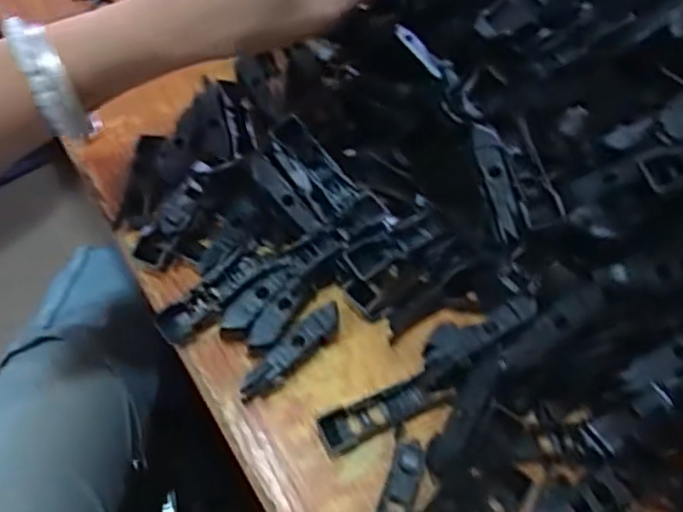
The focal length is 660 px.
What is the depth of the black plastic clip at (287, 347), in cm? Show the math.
Edges: (240, 396), (338, 309)
True size ≈ 6.8 cm
Size in pixels = √((338 − 240)² + (396 − 309)²) = 131 px
Distance from the camera = focal length × true size / size in pixels = 660 × 6.8 / 131 = 34.3 cm
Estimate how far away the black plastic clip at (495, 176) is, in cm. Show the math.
Edges: (482, 125), (512, 241)
True size ≈ 6.3 cm
Size in pixels = √((512 − 482)² + (241 − 125)²) = 120 px
Distance from the camera = focal length × true size / size in pixels = 660 × 6.3 / 120 = 34.6 cm
